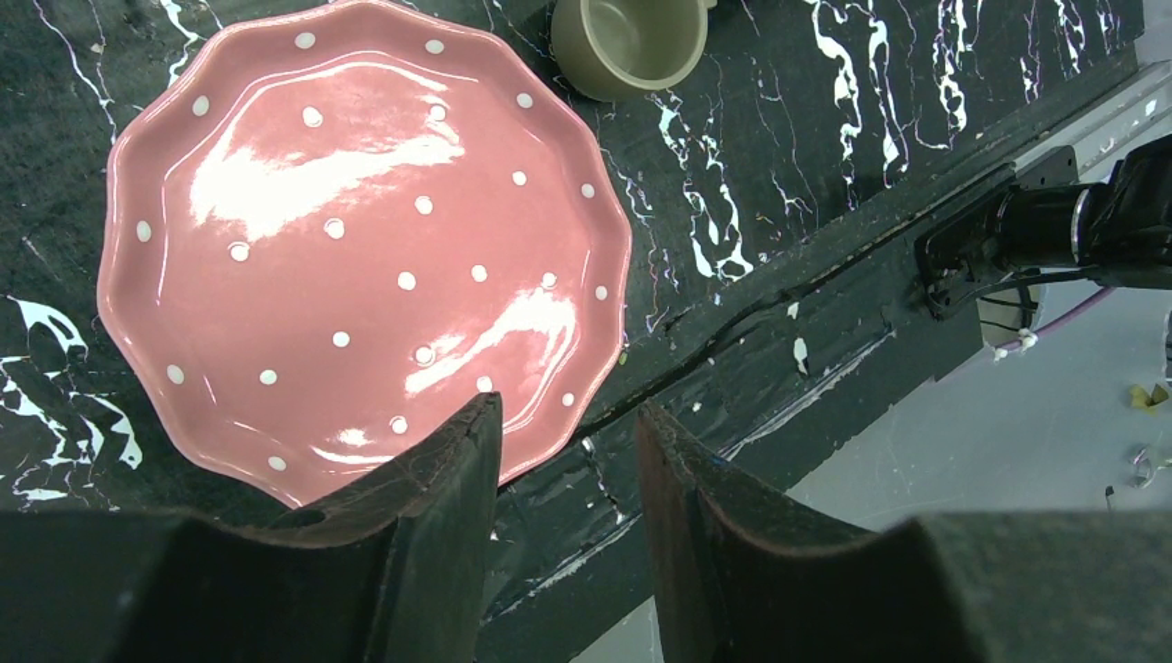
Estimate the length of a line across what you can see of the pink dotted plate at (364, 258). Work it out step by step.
Real size ≈ 19.5 cm
Edge pixels: (99, 278), (625, 218)
Size in pixels = √((625 - 99)² + (278 - 218)²) = 529 px
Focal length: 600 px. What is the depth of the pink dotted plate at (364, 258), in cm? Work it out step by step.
Depth = focal length × real size / size in pixels = 600 × 19.5 / 529 = 22.1 cm
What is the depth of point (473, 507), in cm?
10.6
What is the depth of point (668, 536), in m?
0.093
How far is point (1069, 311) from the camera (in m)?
0.539
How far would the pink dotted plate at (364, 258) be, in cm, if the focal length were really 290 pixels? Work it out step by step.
Depth = focal length × real size / size in pixels = 290 × 19.5 / 529 = 10.7 cm
